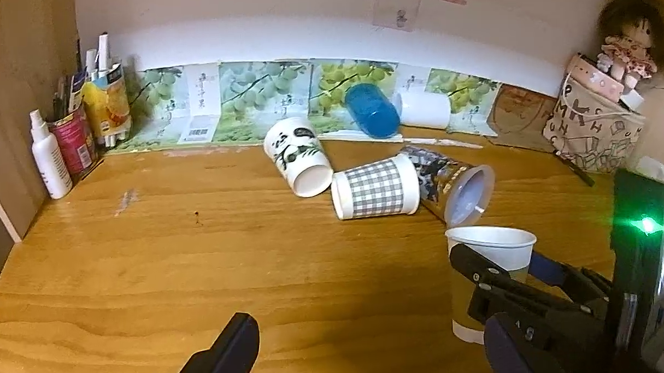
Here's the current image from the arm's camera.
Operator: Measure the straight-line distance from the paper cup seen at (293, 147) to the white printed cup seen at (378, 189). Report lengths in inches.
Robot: 4.6 in
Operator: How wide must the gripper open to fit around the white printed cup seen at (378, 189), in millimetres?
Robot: 59 mm
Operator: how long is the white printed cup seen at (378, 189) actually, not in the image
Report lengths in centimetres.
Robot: 9.6 cm
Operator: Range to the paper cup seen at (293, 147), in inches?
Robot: 15.2 in
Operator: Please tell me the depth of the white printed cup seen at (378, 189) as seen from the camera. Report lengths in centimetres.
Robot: 36.3 cm
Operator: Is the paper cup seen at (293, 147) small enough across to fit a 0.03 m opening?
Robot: No
